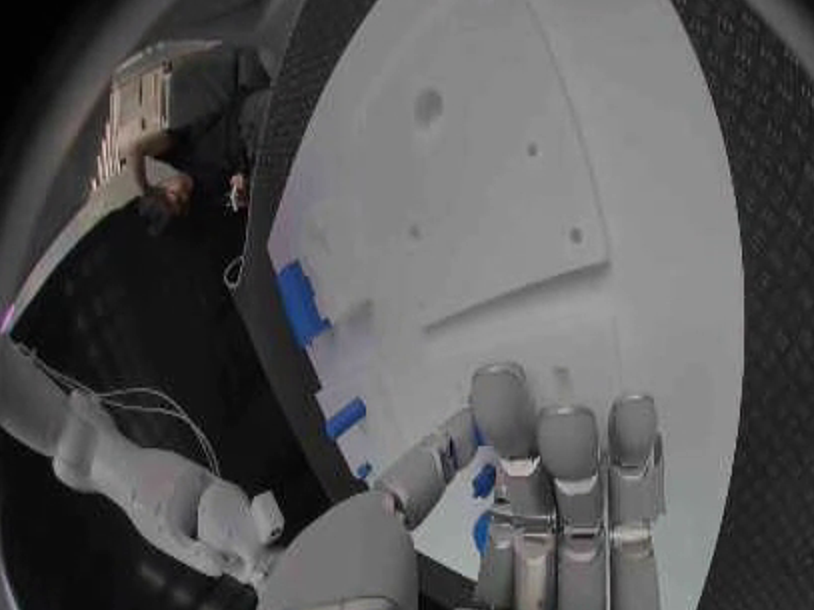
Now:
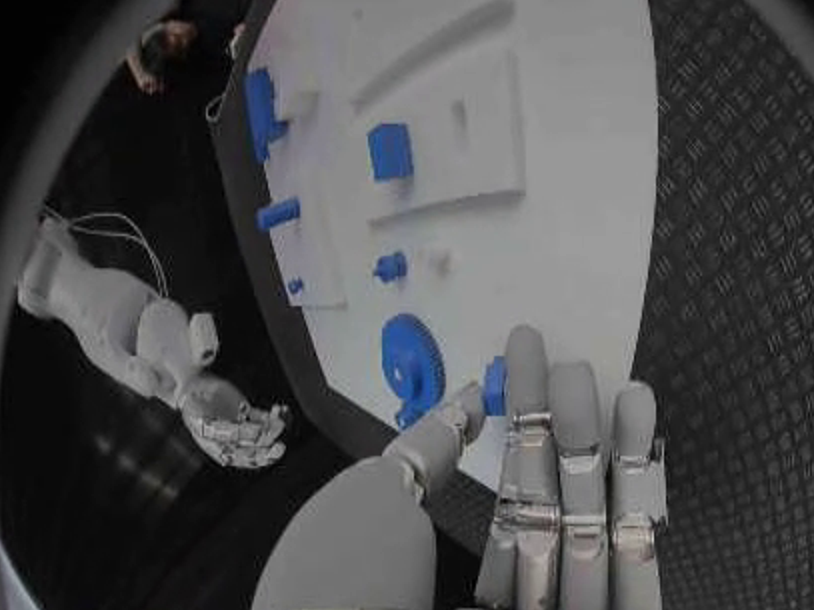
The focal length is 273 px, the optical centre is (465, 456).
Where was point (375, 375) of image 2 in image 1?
[457, 545]
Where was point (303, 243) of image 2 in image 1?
[369, 436]
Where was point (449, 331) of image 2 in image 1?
hidden
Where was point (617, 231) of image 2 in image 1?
[703, 469]
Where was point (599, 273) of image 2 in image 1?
[688, 498]
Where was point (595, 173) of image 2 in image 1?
[688, 428]
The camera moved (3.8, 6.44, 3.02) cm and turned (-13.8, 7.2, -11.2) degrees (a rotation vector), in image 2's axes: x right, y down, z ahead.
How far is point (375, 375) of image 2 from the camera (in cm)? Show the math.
In image 1: (457, 545)
Lens distortion: too large to triangulate
Depth: about 25.6 cm
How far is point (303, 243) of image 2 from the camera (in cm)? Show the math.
In image 1: (369, 436)
Lens distortion: too large to triangulate
Depth: about 19.6 cm
